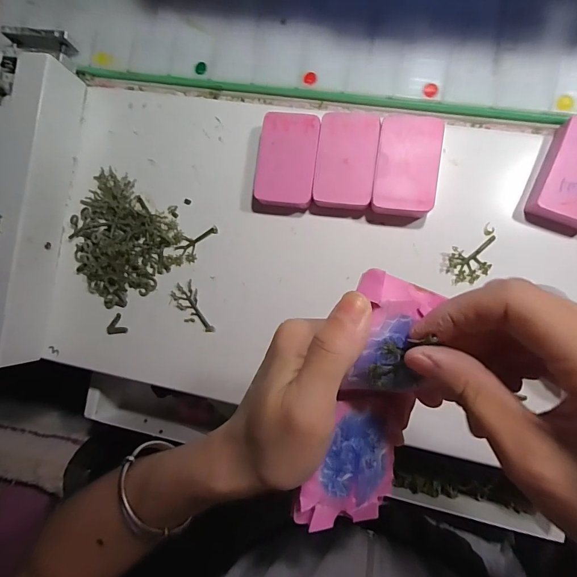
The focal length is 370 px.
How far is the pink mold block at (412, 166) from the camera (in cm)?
28.7
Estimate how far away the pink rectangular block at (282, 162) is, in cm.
30.2
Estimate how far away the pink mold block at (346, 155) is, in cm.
29.4
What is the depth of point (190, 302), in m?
0.32
